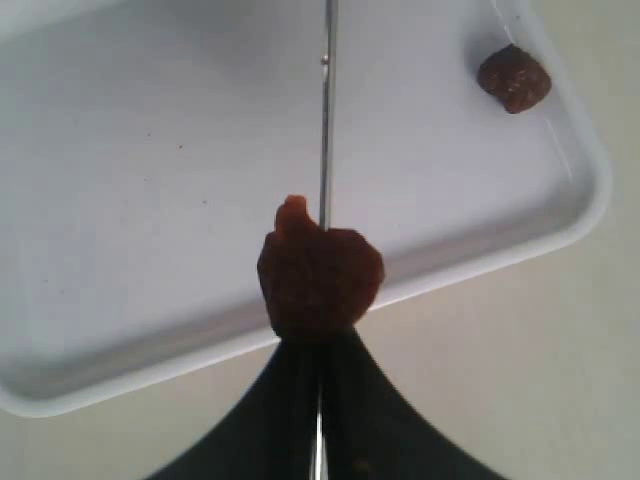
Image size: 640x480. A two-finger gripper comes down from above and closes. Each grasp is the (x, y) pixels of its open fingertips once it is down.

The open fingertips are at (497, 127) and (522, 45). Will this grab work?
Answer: Yes

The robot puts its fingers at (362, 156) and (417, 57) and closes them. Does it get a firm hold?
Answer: No

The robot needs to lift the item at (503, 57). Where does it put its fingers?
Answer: [[471, 117], [545, 57]]

